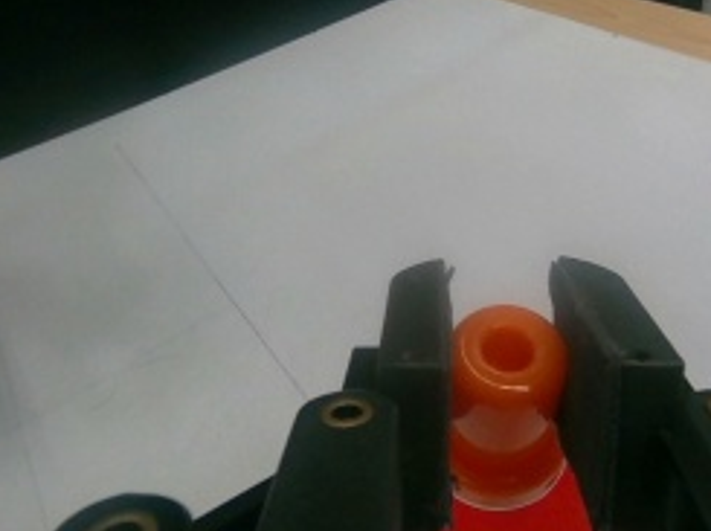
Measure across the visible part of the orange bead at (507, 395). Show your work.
Actual span ~ 3.2 cm
Edges: (507, 306), (507, 506)
Apparent span = 506 - 306 = 200 px
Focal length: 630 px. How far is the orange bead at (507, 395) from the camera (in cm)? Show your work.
Depth = focal length * actual span / apparent span = 630 * 3.2 / 200 = 10.1 cm
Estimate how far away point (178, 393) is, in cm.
24.1
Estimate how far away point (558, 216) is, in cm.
28.4
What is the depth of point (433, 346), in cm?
7.9
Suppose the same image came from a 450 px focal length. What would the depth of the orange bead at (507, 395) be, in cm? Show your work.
Depth = focal length * actual span / apparent span = 450 * 3.2 / 200 = 7.2 cm
